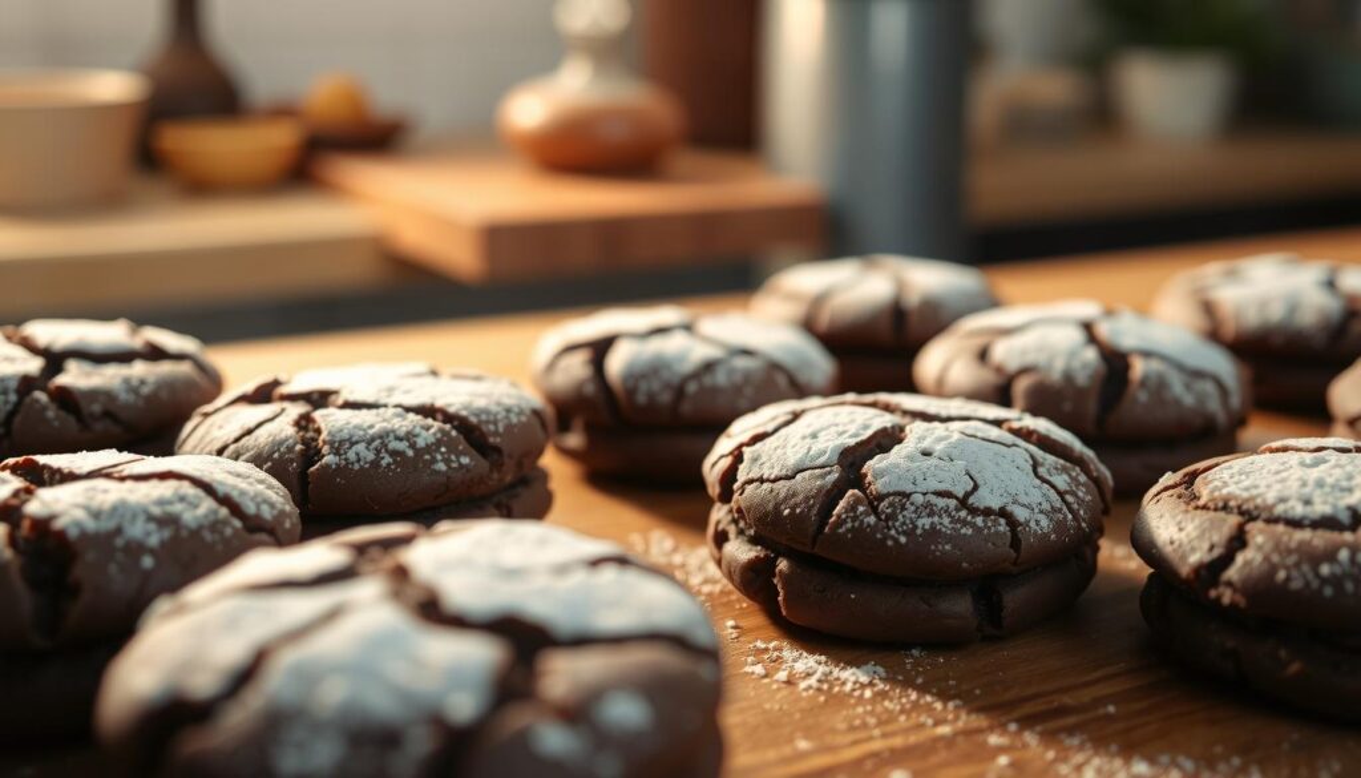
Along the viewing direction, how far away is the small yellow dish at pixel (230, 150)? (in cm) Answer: 135.7 cm
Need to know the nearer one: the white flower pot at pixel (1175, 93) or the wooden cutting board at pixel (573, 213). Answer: the wooden cutting board
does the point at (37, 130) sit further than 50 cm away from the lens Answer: yep
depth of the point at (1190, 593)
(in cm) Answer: 73.4 cm
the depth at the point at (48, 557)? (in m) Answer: 0.684 m
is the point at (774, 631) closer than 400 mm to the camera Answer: nope
